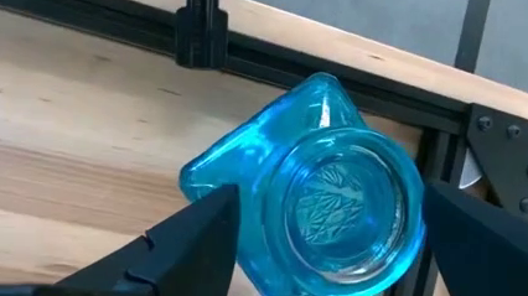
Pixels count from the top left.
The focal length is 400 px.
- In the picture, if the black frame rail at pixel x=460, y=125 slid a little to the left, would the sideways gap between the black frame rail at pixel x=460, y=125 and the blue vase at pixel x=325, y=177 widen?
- no
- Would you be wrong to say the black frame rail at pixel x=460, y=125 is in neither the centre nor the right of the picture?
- yes
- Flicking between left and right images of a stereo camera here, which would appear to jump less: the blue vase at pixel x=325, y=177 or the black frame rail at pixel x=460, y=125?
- the black frame rail
